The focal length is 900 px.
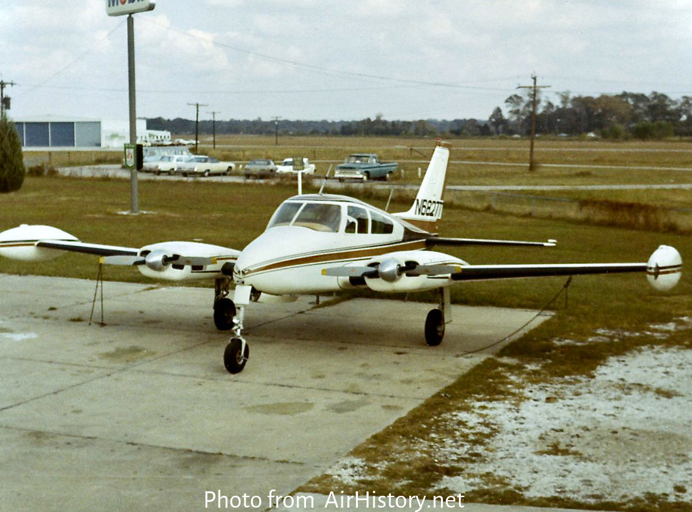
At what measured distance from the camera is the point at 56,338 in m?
14.7

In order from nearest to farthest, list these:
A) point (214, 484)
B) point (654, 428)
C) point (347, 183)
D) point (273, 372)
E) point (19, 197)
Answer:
point (214, 484)
point (654, 428)
point (273, 372)
point (19, 197)
point (347, 183)

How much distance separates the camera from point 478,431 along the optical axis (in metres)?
10.1

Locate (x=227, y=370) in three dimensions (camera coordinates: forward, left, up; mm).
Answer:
(12621, 1682, -1621)

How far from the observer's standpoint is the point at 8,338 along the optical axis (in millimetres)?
14592

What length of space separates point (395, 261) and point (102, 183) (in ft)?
168

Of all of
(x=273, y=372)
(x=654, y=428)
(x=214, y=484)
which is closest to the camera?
(x=214, y=484)

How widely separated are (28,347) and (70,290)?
573 centimetres

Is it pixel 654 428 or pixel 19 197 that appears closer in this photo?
pixel 654 428

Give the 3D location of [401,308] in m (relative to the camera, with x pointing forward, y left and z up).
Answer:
(18.27, -1.14, -1.08)

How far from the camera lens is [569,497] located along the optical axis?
315 inches

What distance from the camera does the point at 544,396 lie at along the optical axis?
38.3 feet

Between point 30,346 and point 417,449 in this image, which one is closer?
point 417,449

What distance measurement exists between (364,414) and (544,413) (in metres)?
2.19

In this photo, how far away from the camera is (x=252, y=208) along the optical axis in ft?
140

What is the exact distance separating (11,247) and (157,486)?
370 inches

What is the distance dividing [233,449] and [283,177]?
58822mm

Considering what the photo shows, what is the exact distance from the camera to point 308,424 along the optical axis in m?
10.2

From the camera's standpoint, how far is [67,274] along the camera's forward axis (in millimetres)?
21691

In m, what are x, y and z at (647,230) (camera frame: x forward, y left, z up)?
(34.64, -11.60, 0.97)

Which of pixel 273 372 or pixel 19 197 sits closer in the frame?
pixel 273 372

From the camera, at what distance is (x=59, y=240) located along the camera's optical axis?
16.3 metres

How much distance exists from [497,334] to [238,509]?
8.92 metres
